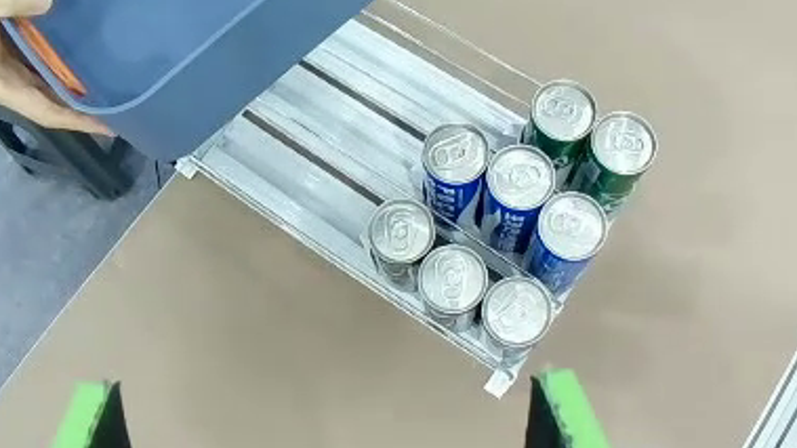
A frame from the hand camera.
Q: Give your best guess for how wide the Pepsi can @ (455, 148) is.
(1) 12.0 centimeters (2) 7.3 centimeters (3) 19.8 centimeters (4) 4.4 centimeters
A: 4
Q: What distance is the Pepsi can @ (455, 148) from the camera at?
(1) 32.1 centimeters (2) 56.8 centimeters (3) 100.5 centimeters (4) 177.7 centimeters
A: 2
